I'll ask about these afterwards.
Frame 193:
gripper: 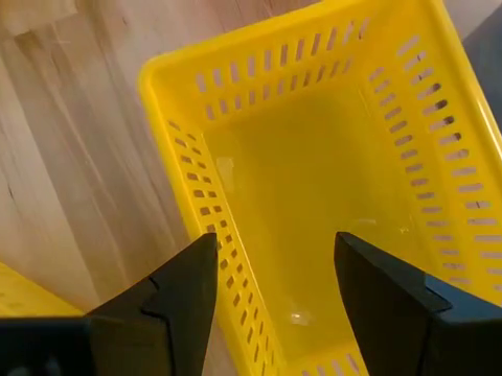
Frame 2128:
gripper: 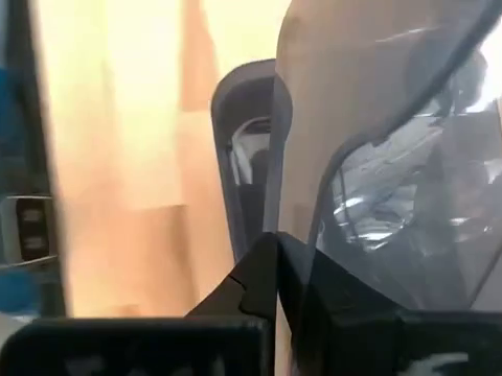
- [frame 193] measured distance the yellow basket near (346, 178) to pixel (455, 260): 6.4 cm
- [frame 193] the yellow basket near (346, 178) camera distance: 17.6 cm
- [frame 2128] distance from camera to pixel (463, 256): 26.4 cm
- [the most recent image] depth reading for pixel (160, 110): 25.8 cm
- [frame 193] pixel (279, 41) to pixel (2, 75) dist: 14.3 cm
